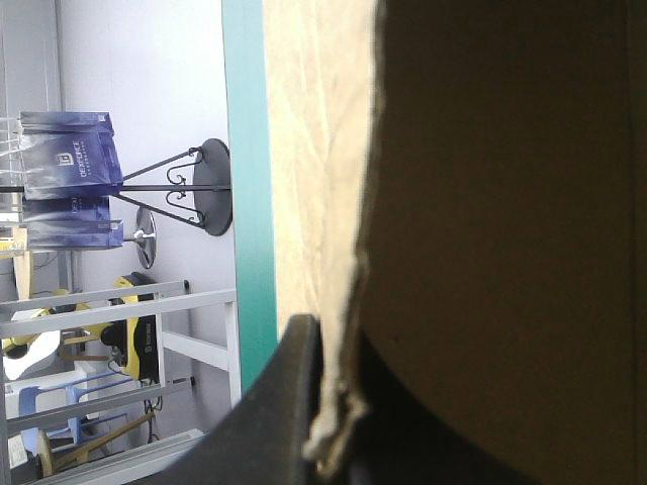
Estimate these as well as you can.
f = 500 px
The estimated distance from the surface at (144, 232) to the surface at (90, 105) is 5 feet.
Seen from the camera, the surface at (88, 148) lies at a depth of 10 feet.
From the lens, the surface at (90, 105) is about 14 feet away.
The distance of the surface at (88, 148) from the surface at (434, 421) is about 11 feet.
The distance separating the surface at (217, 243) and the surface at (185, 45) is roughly 4 feet.
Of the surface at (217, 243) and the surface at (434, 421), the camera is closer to the surface at (434, 421).
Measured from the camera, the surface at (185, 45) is 10 feet away.
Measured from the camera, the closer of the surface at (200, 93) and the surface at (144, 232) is the surface at (200, 93).
